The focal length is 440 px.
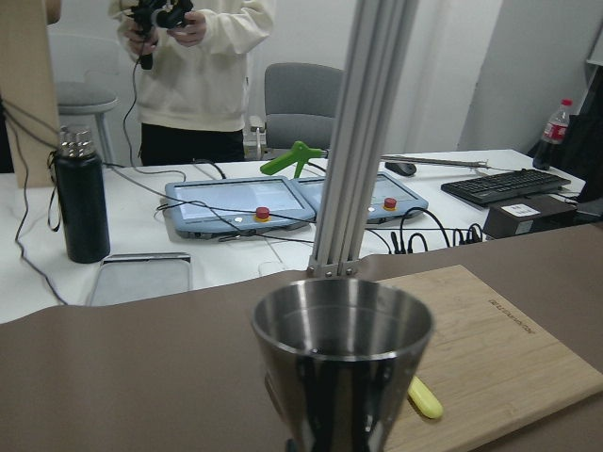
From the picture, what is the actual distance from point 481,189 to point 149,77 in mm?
991

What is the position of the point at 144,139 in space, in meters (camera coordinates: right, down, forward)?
(-0.493, -0.278, 1.374)

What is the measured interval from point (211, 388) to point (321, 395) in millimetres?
278

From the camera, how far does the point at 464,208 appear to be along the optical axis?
3.735 ft

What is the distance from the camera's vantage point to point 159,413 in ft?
1.306

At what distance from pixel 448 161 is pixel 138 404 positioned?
4.021ft

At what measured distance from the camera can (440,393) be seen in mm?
435

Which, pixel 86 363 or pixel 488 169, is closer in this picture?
pixel 86 363

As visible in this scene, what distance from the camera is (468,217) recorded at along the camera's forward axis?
3.588 feet

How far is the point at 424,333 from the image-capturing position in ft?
0.682

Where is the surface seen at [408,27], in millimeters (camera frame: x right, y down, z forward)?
(116, -218, 476)

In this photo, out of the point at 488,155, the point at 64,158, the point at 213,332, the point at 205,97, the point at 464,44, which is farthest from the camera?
the point at 464,44

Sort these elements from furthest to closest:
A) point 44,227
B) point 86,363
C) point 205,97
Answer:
1. point 205,97
2. point 44,227
3. point 86,363

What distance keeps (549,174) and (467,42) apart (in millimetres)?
1143

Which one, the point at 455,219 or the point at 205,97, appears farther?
the point at 205,97

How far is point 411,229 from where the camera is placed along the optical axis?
0.910 metres

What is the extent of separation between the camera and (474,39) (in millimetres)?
2210

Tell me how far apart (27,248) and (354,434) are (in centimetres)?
77.8

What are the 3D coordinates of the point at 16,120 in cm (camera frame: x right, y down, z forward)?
(-58.8, -22.4, 89.9)

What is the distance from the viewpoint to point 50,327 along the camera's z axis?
467 mm

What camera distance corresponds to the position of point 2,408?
0.385 m

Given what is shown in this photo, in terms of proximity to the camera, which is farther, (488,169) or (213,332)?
(488,169)

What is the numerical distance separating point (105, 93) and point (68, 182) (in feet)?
4.652
